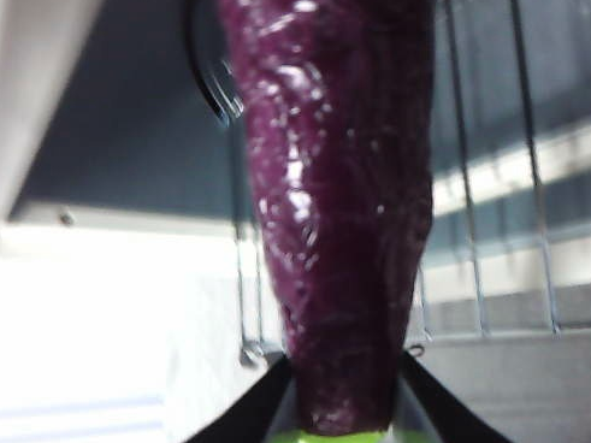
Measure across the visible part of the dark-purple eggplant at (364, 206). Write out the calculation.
Actual size ≈ 3.4 cm
Opposite edges: (254, 206), (431, 206)
Size in the image = 431 - 254 = 177 px
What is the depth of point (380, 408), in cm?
11.5
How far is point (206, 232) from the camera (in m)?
0.276
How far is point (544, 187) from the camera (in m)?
0.226
